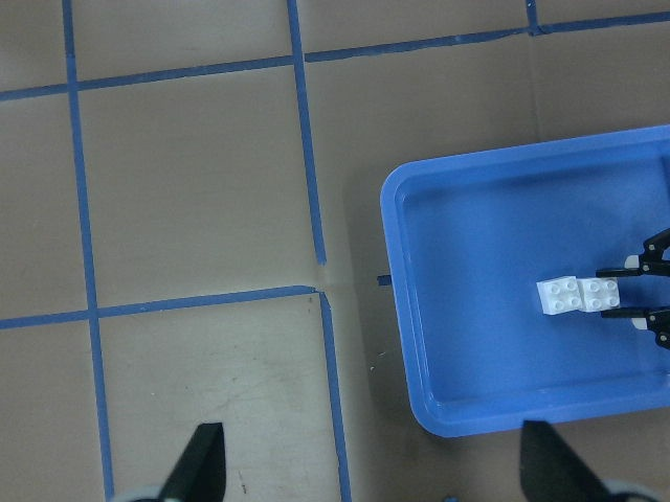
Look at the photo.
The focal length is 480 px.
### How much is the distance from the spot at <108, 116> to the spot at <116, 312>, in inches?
8.2 inches

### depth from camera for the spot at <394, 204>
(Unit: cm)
46.8 centimetres

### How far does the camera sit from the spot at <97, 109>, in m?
0.513 metres

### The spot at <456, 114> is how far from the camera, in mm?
501 millimetres

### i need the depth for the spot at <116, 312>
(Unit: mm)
504 millimetres

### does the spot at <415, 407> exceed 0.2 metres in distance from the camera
yes

